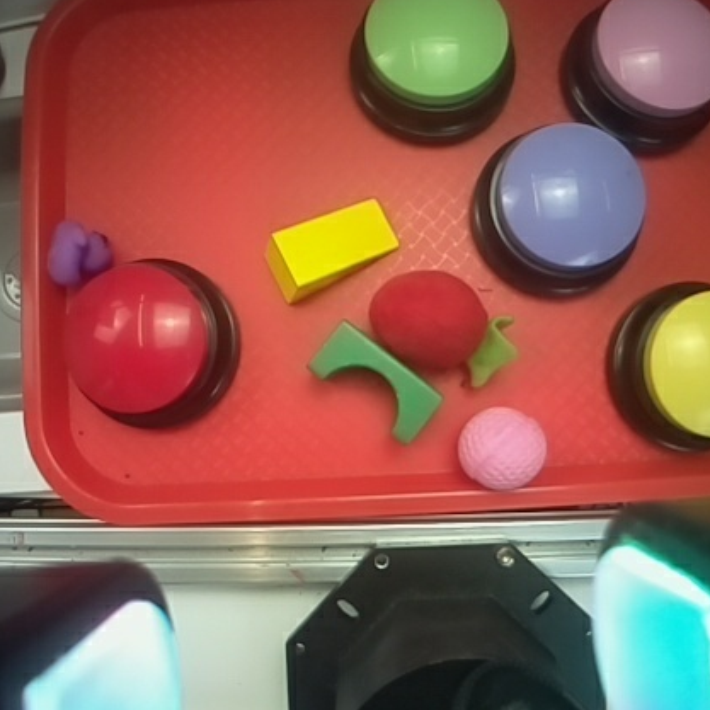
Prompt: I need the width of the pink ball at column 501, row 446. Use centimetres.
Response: 4

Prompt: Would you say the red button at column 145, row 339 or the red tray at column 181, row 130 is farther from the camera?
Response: red tray

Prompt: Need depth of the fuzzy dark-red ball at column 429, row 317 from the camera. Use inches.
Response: 10

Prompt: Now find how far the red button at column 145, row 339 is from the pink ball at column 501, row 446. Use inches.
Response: 7

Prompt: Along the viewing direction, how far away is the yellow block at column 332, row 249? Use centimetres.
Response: 28

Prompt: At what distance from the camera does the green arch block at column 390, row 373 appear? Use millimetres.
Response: 264

